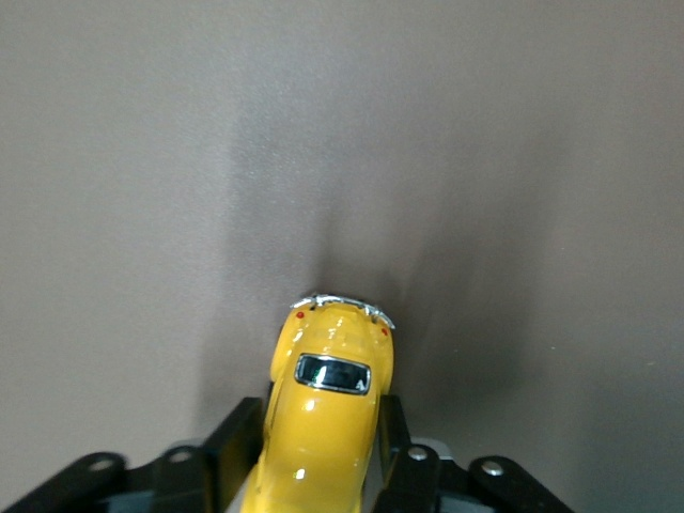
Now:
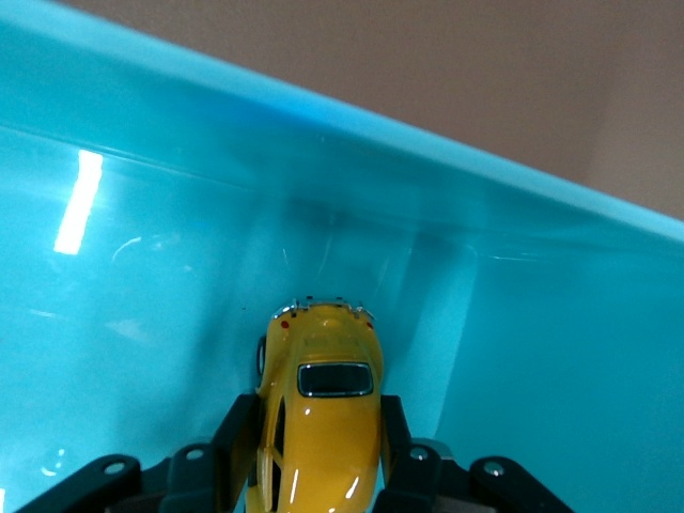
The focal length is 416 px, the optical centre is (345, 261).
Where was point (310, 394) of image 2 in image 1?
moved
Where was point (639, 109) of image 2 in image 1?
out of view
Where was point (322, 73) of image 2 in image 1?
out of view
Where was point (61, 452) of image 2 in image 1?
out of view
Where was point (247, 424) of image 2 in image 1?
on the gripper
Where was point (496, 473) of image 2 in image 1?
on the gripper
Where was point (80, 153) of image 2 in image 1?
out of view
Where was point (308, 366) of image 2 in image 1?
moved
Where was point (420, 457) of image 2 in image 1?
on the gripper
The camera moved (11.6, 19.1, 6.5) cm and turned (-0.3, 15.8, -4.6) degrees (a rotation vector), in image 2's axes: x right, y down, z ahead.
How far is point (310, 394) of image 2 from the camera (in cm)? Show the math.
Match in image 1: it moved, so can't triangulate
Depth: about 13.2 cm
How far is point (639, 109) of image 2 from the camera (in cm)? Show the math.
Match in image 1: out of view, so can't triangulate
Depth: about 21.1 cm
